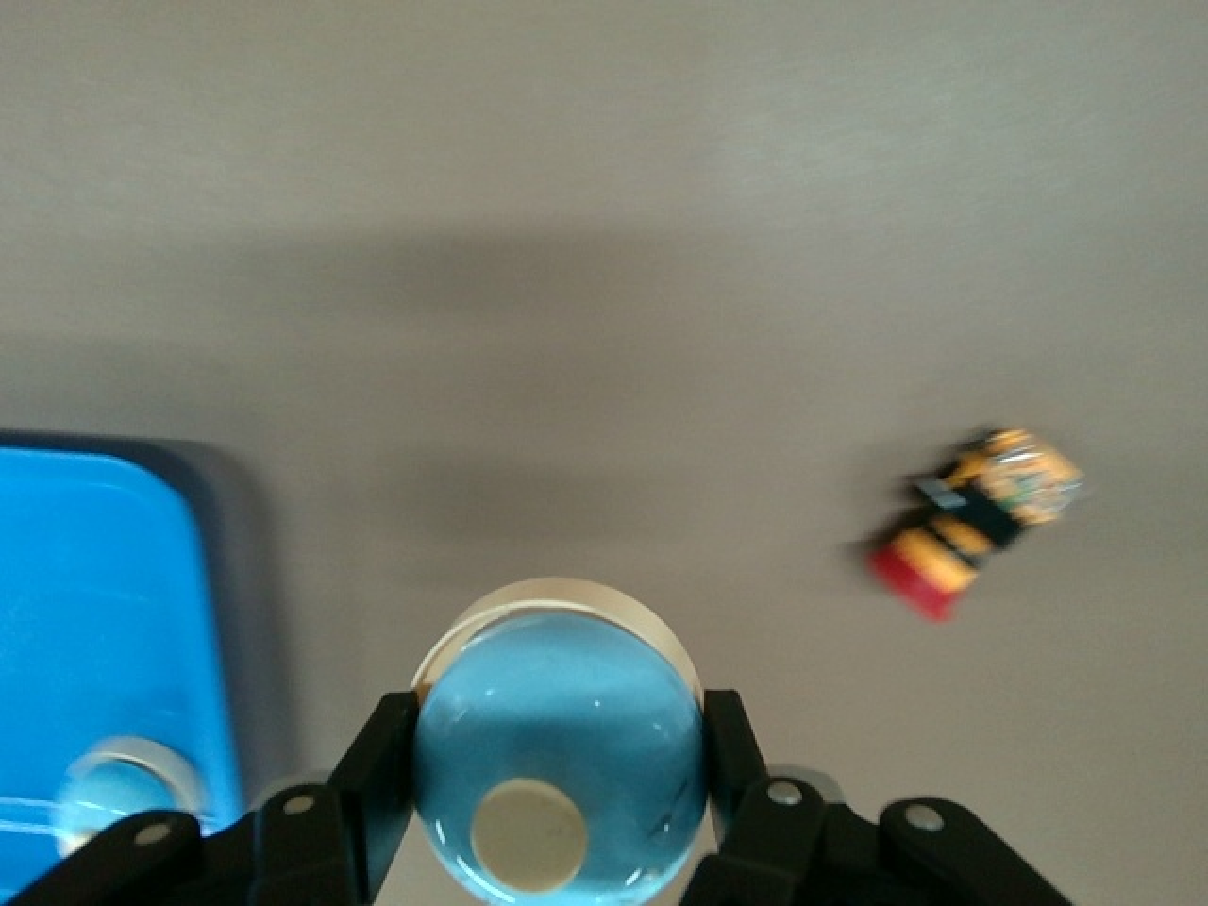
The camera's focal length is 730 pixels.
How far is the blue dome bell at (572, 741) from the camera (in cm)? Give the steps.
True size ~ 5.4 cm
Edges: (413, 744), (704, 739)
Size in the image = sqrt((704 - 413)**2 + (744 - 739)**2) = 291 px
Depth = focal length * true size / size in the image = 730 * 5.4 / 291 = 13.5 cm
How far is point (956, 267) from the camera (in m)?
0.27
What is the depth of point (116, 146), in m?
0.29
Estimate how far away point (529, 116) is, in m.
0.27
